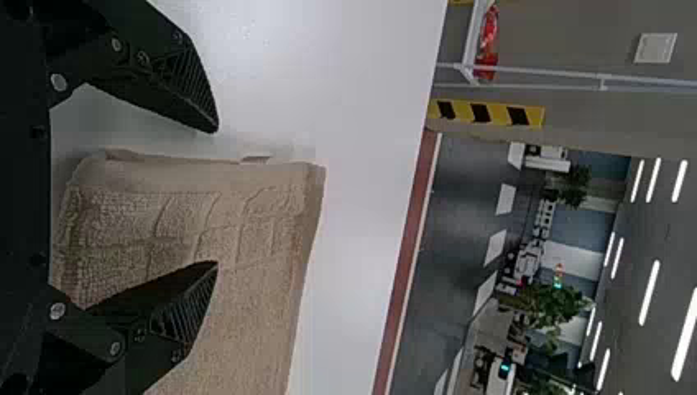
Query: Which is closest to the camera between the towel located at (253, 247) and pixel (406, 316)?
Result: That would be the towel located at (253, 247).
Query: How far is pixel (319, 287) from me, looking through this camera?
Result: Maybe 0.32 metres.
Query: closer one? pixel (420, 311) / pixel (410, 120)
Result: Pretty sure it's pixel (410, 120).
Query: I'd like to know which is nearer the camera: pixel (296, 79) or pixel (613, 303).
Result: It's pixel (296, 79).
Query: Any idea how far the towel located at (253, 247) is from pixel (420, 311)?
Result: The distance is about 3.63 metres.
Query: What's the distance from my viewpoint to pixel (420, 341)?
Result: The depth is 3.82 metres.
